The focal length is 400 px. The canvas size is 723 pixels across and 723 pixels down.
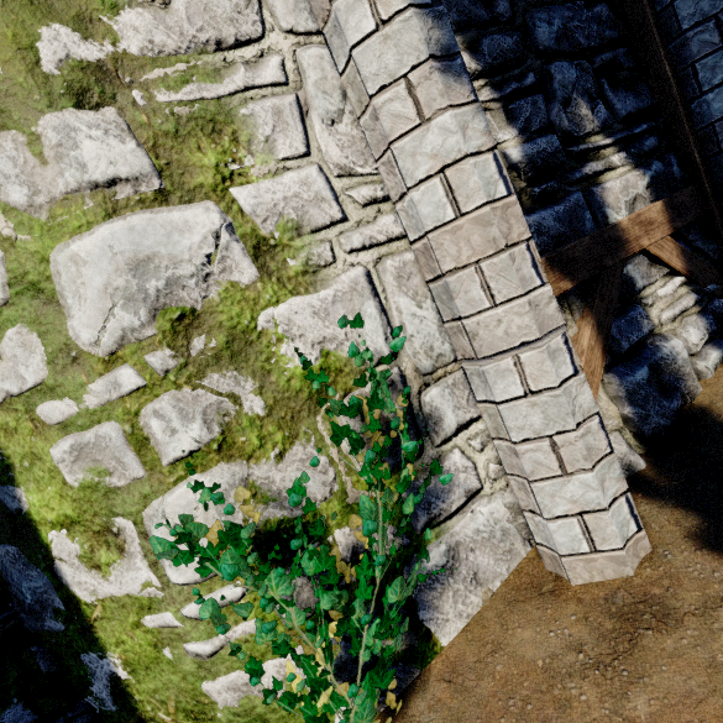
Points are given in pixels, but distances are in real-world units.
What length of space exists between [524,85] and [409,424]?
103 inches

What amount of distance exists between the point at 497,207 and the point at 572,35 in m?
2.27

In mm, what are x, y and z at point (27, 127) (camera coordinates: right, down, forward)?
(-1524, -1070, 1801)

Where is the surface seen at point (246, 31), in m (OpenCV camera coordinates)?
(-0.63, -1.81, 2.13)

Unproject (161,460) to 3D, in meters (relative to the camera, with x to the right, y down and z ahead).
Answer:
(-1.00, 0.49, 2.01)

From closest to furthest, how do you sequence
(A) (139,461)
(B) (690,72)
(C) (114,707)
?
(A) (139,461)
(C) (114,707)
(B) (690,72)

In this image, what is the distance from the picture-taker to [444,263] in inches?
81.5

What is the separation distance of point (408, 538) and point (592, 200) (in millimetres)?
2791

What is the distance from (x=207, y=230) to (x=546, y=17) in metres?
3.03

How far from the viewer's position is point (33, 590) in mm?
2604

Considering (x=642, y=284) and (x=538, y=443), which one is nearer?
(x=538, y=443)

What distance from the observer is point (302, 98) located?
7.30 feet

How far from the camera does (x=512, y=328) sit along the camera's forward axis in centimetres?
204

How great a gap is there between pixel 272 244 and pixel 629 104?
10.6 ft

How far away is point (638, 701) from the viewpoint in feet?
5.66

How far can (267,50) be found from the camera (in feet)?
7.10

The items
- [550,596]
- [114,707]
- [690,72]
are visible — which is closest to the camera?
[550,596]

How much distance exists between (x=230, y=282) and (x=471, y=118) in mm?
1470

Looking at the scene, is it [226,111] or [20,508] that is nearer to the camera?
[226,111]

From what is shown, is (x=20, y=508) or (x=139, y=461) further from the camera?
(x=20, y=508)

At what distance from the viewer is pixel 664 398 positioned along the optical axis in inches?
113

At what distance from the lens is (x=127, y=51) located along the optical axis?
1915 millimetres

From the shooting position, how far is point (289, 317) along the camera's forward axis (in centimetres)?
216
